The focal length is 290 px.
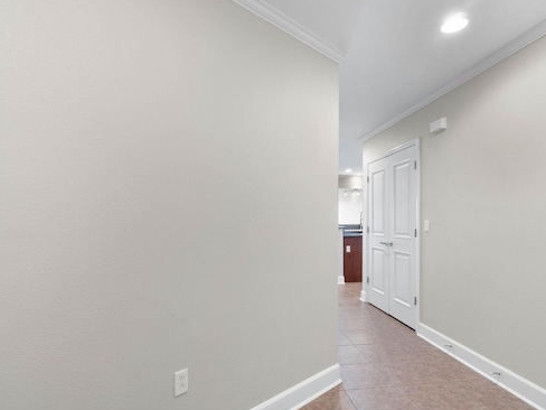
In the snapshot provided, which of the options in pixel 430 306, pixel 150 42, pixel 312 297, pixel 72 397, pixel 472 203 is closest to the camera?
pixel 72 397

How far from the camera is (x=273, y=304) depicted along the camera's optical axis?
1.75 m

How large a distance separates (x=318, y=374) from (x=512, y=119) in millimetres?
2336

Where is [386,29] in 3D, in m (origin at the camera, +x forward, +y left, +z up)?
(1.97, -0.77, 1.18)

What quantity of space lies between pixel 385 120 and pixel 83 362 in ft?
12.8

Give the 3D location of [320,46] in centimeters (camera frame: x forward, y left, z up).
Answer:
(208, -34, 112)

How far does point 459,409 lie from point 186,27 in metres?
2.75

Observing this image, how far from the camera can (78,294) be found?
1.07 meters

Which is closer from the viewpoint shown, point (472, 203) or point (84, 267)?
point (84, 267)

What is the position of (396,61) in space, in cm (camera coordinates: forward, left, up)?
(236, -101, 117)

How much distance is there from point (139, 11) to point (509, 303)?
9.45 feet

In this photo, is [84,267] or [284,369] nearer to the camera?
[84,267]

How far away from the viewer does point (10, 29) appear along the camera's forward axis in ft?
3.22

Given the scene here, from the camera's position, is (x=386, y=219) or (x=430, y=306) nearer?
(x=430, y=306)

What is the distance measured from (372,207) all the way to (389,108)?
4.75ft

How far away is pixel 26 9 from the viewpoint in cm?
101

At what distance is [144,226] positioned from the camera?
4.10 ft

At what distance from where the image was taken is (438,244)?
2.82m

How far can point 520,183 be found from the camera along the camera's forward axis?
2.01m

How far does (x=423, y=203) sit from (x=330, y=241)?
5.09 ft

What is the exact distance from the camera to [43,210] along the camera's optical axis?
3.35 ft

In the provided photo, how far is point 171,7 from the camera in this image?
1.37 metres

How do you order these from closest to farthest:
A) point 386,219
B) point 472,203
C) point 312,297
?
point 312,297 < point 472,203 < point 386,219
